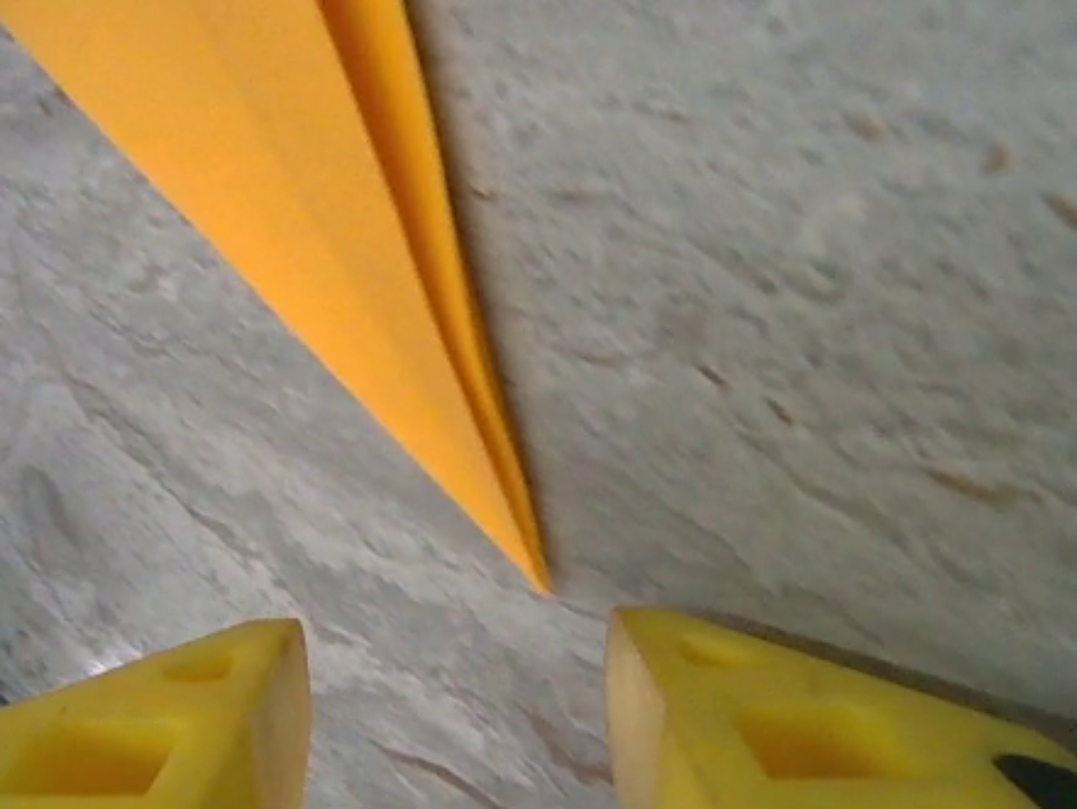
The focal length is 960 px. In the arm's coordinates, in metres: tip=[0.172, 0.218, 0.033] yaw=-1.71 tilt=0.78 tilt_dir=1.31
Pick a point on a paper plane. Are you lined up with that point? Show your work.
Paper plane: pixel (250, 76)
Where the gripper would land if lowered straight down: (586, 565)
Offset right in the image ≈ -0.050 m
Offset up in the image ≈ 0.052 m
Image right, in the arm's axes = (cos(yaw), sin(yaw)) = (cos(-1.71), sin(-1.71)) = (-0.139, -0.990)
Image up, in the arm's axes = (-sin(yaw), cos(yaw)) = (0.990, -0.139)
Move = offset right · image right + offset up · image up = -0.050 · (-0.139, -0.990) + 0.052 · (0.990, -0.139) = (0.058, 0.042) m
New position = tip + move = (0.172, 0.218) + (0.058, 0.042) = (0.230, 0.260) m
Length of the move = √(0.058² + 0.042²) = 0.072 m
Lined up (within 0.02 m)? 0.072 ≥ 0.02, so no
